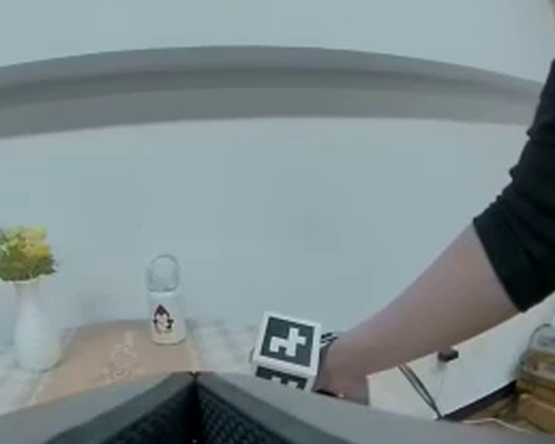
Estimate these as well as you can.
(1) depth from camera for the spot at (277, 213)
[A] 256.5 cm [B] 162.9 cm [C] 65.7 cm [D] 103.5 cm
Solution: [D]
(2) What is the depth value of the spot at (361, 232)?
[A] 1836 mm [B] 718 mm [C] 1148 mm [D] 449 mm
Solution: [C]
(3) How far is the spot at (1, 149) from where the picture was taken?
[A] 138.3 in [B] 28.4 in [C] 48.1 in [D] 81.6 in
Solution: [B]
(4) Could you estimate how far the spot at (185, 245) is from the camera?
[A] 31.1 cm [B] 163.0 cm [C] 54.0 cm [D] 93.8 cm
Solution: [D]
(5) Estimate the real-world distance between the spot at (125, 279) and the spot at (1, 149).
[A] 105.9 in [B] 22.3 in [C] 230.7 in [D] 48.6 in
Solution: [B]
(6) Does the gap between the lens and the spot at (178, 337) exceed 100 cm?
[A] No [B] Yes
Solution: [A]
